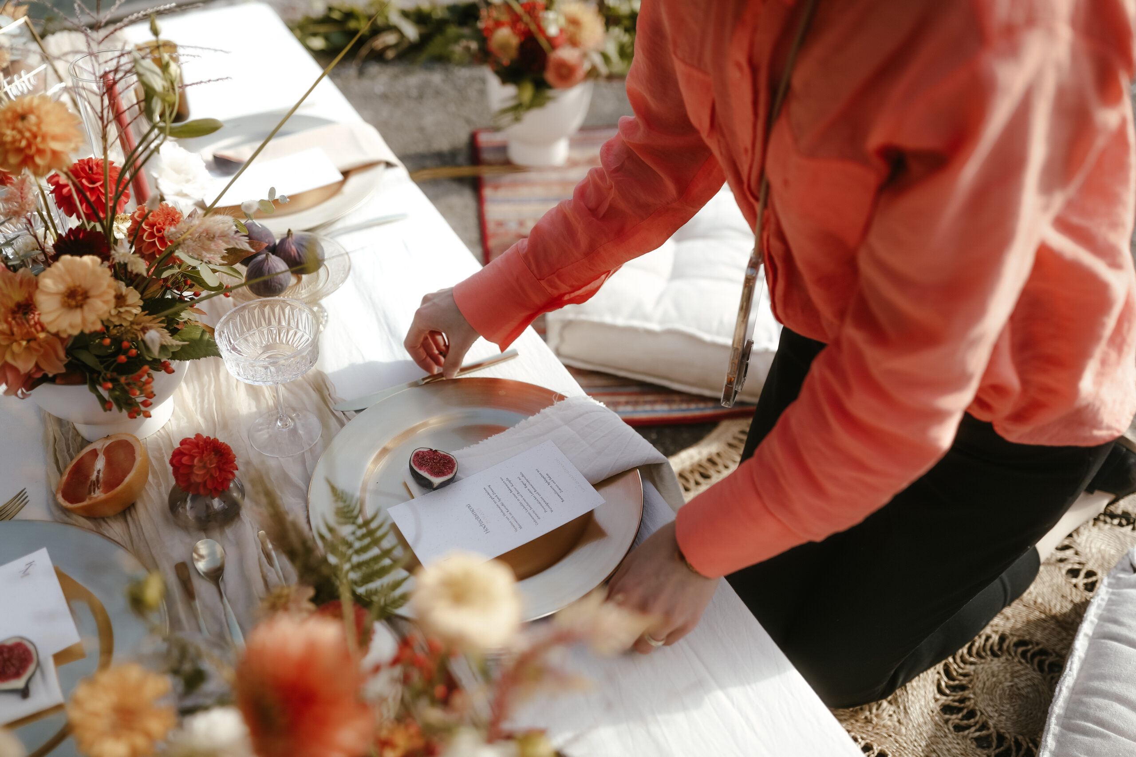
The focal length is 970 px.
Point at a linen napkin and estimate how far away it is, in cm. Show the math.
Position in the image: (579, 445)
Opposite edges: (455, 452), (666, 459)
Apparent size = √((666 − 455)² + (459 − 452)²) = 211 px
Actual size ≈ 19.3 cm
Distance from the camera = focal length × actual size / apparent size = 970 × 19.3 / 211 = 88.7 cm
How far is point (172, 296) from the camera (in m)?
0.818
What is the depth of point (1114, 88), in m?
0.575
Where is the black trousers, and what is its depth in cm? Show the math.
Position in the image: (910, 554)
Opposite edges: (774, 639), (1111, 445)
Apparent size = √((1111 − 774)² + (639 − 445)²) = 389 px
Actual size ≈ 40.1 cm
Distance from the camera = focal length × actual size / apparent size = 970 × 40.1 / 389 = 100.0 cm
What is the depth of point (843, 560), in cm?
102.0
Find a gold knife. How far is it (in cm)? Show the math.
Position in the image: (422, 382)
Opposite edges: (335, 409), (514, 352)
Apparent size = √((514 − 335)² + (409 − 352)²) = 188 px
Actual size ≈ 17.9 cm
Distance from the camera = focal length × actual size / apparent size = 970 × 17.9 / 188 = 92.4 cm
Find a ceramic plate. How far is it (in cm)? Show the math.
Position in the image: (458, 429)
Opposite edges: (351, 420), (633, 540)
Apparent size = √((633 − 351)² + (540 − 420)²) = 306 px
Actual size ≈ 27.4 cm
Distance from the camera = focal length × actual size / apparent size = 970 × 27.4 / 306 = 86.9 cm
